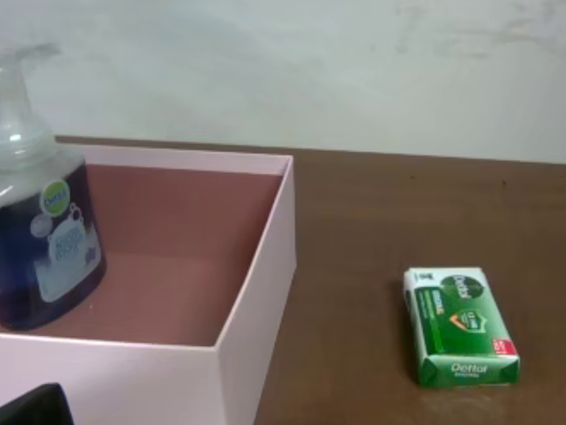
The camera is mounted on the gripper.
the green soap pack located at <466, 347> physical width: 5.4 centimeters.
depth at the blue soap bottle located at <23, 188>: 31.9 centimeters.
